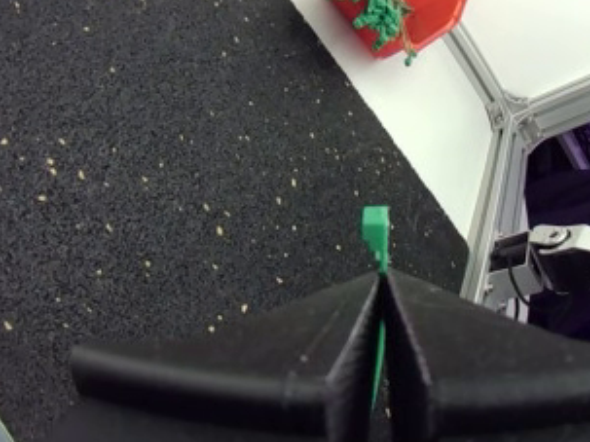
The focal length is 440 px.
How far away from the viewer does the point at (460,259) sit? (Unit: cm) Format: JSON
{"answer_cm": 54.2}

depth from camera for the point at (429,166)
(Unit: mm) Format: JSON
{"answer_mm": 567}

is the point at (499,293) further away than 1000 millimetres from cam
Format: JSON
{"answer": false}

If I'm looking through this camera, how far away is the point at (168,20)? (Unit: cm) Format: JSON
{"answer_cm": 33.2}

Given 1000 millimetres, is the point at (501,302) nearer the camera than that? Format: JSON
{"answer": true}

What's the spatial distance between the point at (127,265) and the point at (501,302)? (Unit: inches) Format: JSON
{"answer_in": 18.0}

